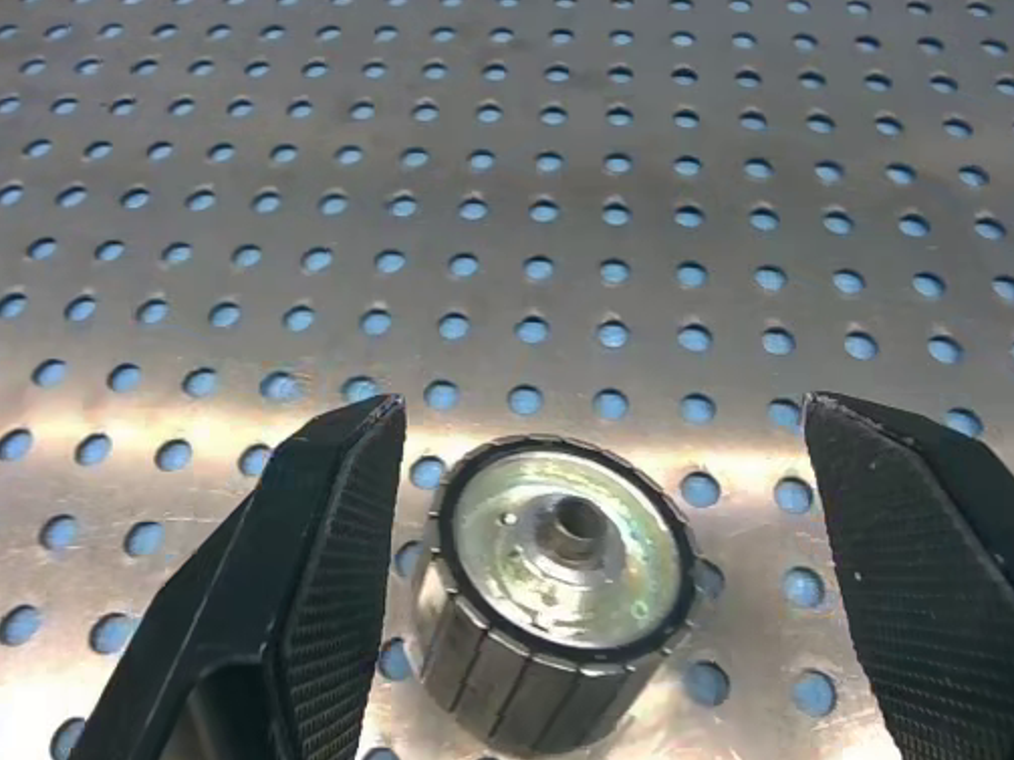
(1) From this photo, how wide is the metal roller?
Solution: I'd estimate 3.7 cm.
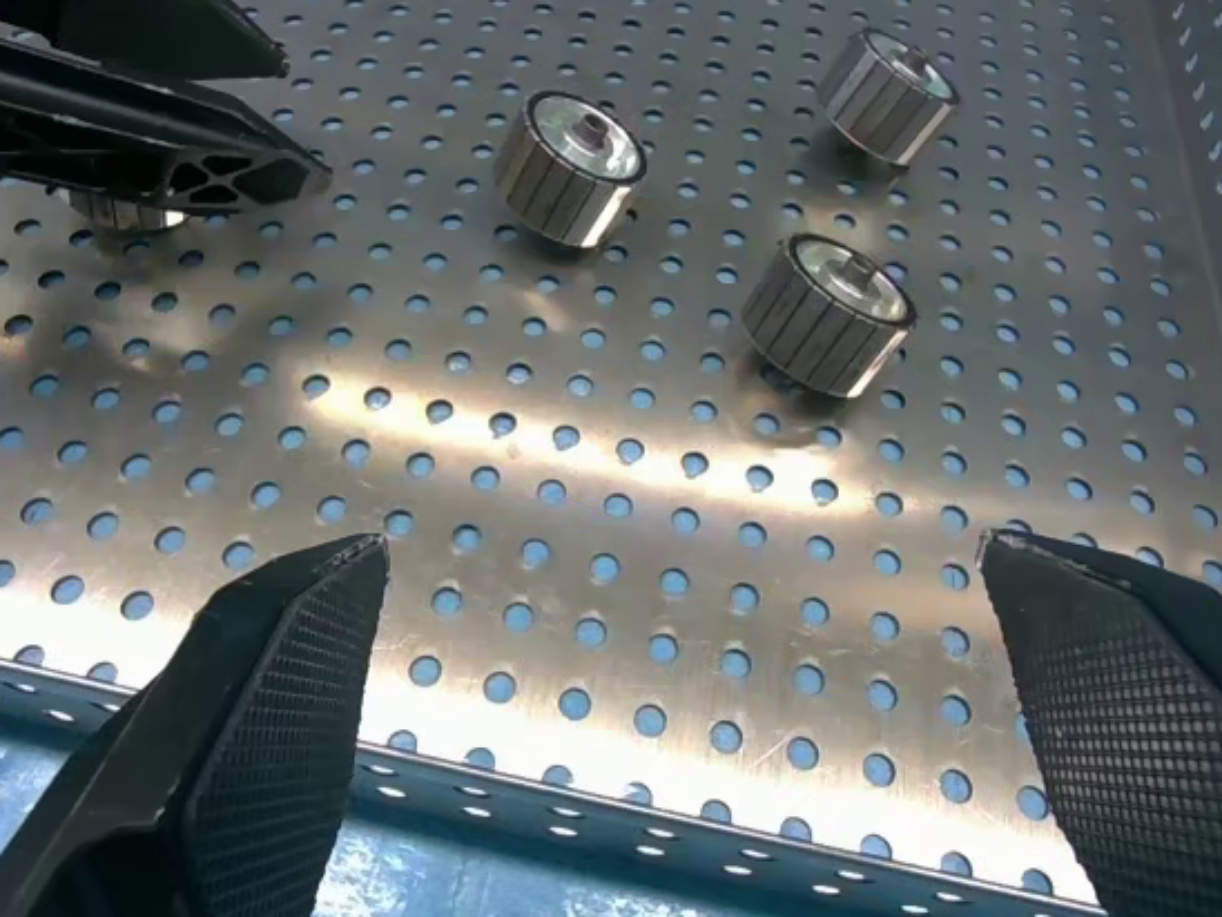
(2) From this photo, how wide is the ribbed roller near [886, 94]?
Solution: I'd estimate 3.6 cm.
